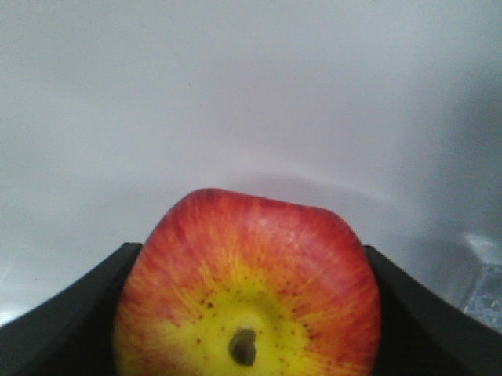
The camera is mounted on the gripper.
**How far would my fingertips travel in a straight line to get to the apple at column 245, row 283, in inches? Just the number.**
1.3

